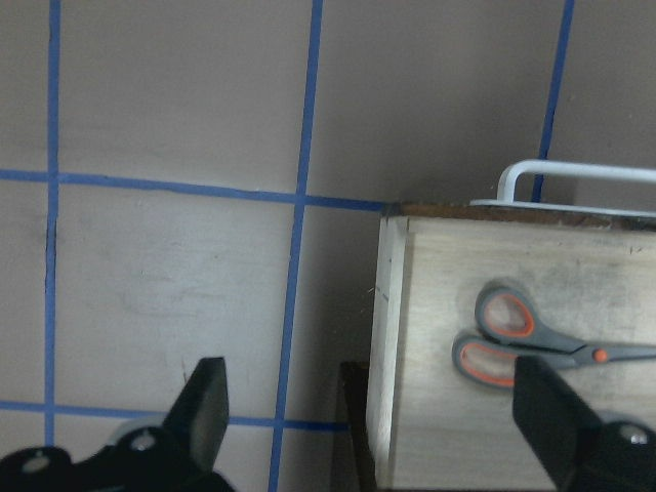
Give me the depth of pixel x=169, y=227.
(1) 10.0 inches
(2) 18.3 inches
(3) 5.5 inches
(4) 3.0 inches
2
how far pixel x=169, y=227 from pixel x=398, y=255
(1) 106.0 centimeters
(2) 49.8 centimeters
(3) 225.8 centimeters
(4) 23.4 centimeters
4
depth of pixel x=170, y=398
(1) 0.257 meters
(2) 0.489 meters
2
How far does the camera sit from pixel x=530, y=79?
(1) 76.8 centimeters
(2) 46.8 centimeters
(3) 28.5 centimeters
2
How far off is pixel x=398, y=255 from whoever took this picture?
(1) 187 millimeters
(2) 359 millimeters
2
